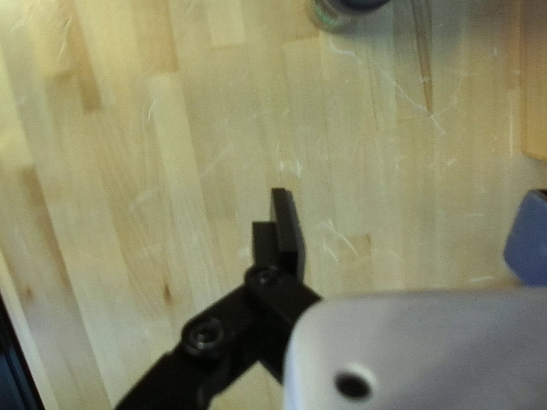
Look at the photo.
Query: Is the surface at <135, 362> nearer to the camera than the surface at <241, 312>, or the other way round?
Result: surface at <241, 312>
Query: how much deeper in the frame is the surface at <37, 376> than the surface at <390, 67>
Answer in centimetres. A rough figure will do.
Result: 8
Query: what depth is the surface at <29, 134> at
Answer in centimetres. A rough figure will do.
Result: 33
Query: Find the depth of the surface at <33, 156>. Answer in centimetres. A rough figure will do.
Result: 33
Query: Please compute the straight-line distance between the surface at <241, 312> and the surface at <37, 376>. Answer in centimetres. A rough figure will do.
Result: 41
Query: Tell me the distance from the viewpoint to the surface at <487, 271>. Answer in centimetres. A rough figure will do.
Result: 38
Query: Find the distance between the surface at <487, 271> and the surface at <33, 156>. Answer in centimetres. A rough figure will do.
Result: 42
